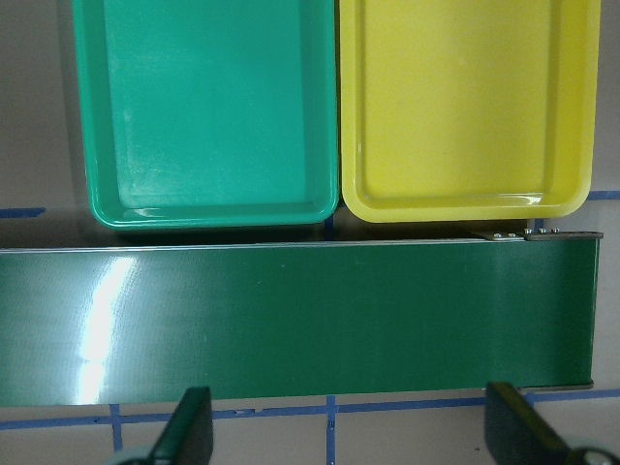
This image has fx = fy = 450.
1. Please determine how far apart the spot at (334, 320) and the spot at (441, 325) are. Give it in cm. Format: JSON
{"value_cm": 10.4}
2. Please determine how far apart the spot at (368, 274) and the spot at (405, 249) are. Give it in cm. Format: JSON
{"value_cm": 4.2}
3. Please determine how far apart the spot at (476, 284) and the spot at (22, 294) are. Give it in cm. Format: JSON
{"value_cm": 42.6}
